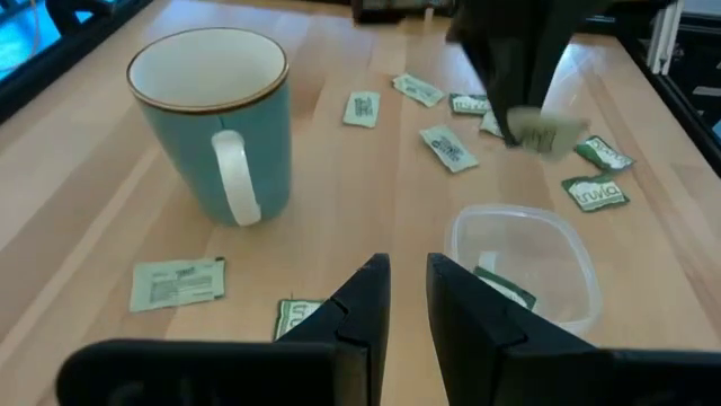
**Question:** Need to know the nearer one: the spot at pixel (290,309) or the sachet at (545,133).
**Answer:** sachet at (545,133)

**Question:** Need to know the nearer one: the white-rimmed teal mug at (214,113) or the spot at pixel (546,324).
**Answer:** spot at pixel (546,324)

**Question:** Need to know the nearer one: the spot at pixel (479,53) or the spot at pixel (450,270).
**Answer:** spot at pixel (450,270)

